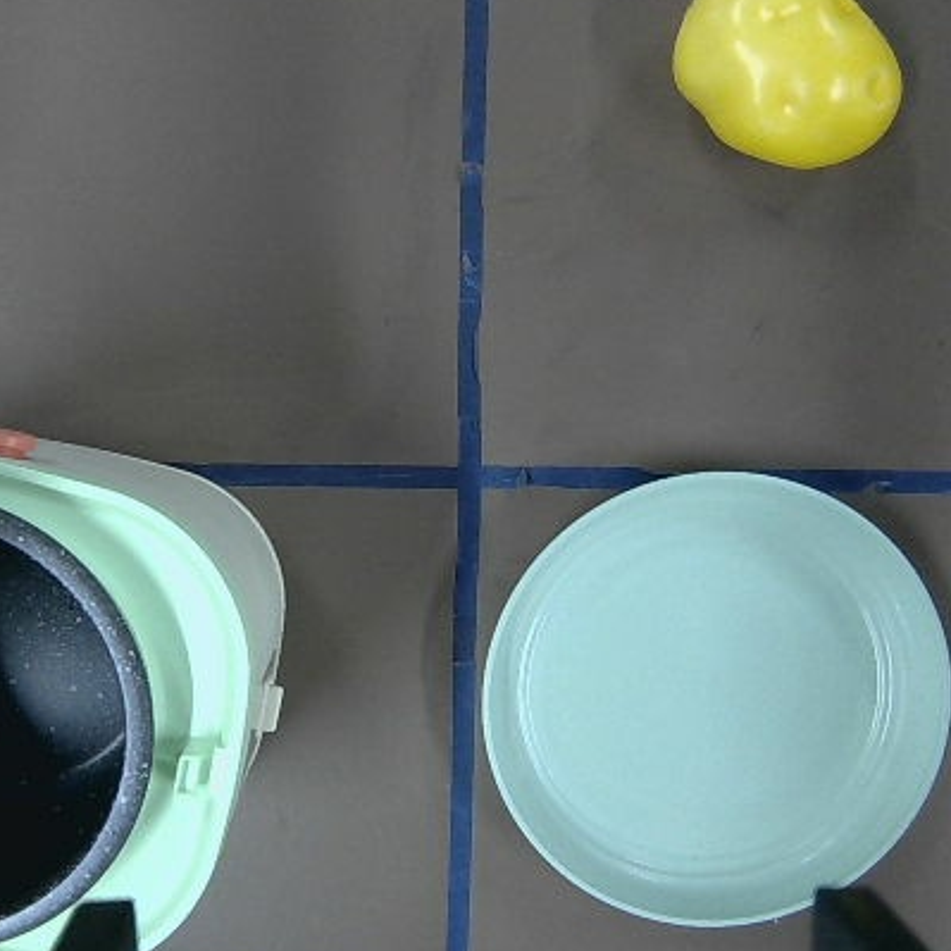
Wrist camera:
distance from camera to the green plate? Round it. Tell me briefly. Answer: Depth: 49cm.
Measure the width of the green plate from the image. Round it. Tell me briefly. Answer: About 20cm.
